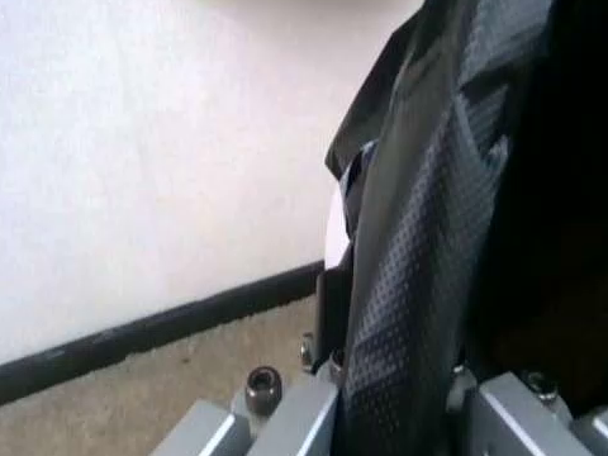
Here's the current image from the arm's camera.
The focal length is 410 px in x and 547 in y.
Q: Now find how far the surface at [75, 252] is from the surface at [398, 388]. Reply in plain English.
A: I'd say 50.2 cm.
Q: Now find how far the surface at [104, 151] is from the surface at [148, 202]. Reply in plain English.
A: I'd say 6.8 cm.
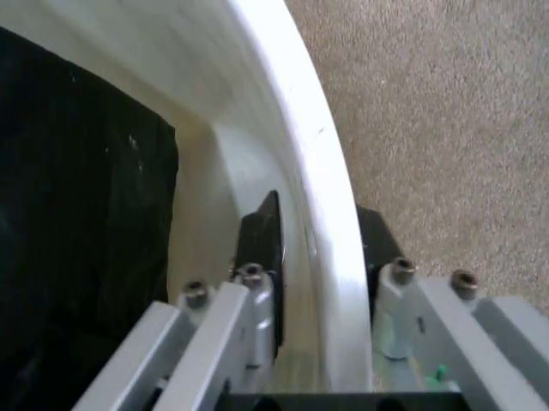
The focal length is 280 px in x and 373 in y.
Q: Now find how far the surface at [500, 69] is from the surface at [358, 33]. Reply in plain English.
A: I'd say 15.6 cm.
Q: Now find how far the surface at [523, 209] is from the surface at [380, 207]. Reply in plain English.
A: I'd say 15.0 cm.
